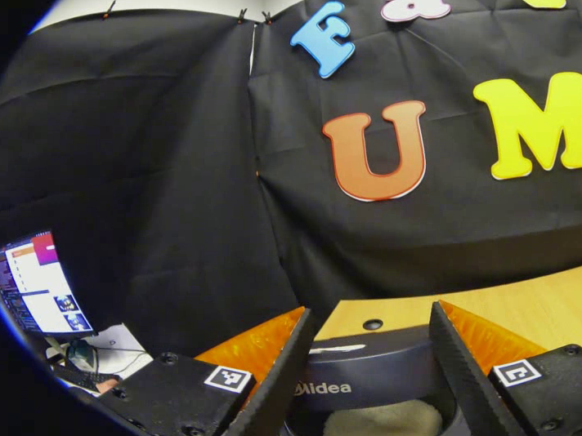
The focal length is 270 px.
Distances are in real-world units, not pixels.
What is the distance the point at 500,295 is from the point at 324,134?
2.465 ft

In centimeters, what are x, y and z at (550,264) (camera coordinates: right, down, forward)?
(68.8, 17.6, 43.3)

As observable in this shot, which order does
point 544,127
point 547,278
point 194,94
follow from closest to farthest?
1. point 544,127
2. point 547,278
3. point 194,94

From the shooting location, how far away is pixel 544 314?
1.075 ft

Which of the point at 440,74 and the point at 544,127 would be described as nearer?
the point at 544,127

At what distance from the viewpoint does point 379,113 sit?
642 mm

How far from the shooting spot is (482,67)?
40.8cm

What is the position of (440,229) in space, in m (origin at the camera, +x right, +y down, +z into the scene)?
(0.380, 0.038, 0.587)

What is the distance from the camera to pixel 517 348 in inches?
2.56

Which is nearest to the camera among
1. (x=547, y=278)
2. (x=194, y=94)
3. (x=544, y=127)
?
(x=544, y=127)

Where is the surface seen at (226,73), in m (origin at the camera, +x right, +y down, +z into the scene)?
(-0.292, -0.590, 0.824)

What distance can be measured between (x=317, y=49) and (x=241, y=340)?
0.937 meters

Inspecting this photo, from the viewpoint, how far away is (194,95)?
0.777m

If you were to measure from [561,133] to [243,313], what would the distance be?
113.7 centimetres

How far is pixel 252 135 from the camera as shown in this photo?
89.5cm

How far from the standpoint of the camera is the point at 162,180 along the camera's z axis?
2.456ft

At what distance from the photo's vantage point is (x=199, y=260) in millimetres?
803

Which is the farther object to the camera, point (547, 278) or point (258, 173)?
point (258, 173)

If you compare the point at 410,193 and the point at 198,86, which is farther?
the point at 198,86

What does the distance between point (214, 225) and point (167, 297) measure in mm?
318

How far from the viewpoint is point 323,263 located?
846mm

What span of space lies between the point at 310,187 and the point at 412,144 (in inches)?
13.31

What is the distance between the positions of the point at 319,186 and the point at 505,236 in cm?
55.8
